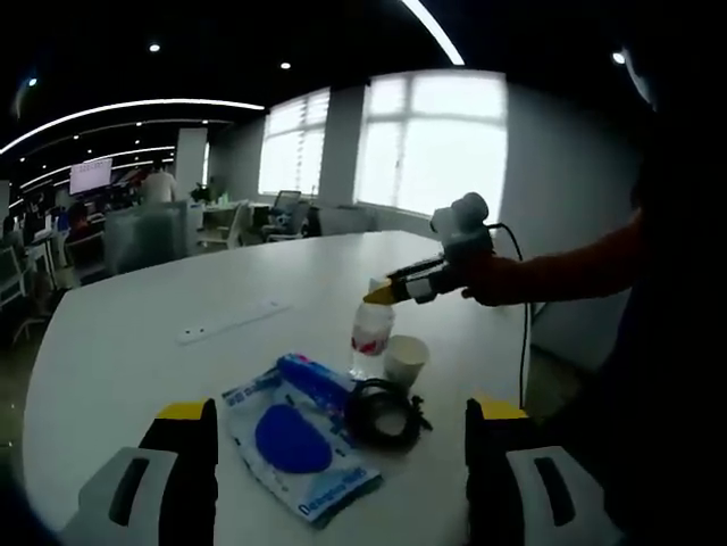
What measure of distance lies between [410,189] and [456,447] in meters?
2.475

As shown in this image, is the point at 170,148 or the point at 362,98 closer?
the point at 362,98

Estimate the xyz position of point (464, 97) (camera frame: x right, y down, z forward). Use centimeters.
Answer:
(104.5, -182.8, 162.8)

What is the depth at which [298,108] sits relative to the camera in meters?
3.163

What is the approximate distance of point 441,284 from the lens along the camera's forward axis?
0.903ft

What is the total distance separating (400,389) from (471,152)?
2243 mm

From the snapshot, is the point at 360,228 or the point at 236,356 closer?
the point at 236,356

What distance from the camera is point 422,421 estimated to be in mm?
296

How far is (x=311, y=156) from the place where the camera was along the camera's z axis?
3193mm

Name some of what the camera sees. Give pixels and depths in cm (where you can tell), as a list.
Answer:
- paper cup (406, 360): 35.8 cm
- power strip (231, 322): 47.3 cm
- blue-printed packet (298, 446): 24.8 cm
- white worktop (136, 353)
- coiled black cable (384, 412)
- water bottle (372, 330)

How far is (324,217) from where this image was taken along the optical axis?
2.051 meters

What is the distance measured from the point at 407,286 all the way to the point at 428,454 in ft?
0.725

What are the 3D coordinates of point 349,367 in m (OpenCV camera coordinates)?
(-0.012, 0.137, 0.391)

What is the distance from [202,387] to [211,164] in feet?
19.623

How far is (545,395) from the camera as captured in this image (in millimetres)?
1225

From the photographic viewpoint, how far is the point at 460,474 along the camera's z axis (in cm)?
21.1

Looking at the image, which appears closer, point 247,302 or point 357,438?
point 357,438

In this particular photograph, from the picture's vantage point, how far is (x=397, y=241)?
117.2 centimetres
